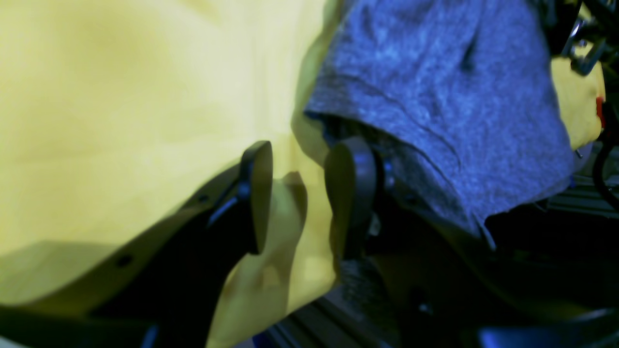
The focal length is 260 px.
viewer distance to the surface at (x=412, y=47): 13.5 cm
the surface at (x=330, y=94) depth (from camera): 12.9 cm
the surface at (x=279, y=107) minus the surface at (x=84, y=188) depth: 3.7 cm
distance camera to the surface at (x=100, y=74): 10.0 cm
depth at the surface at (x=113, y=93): 10.3 cm
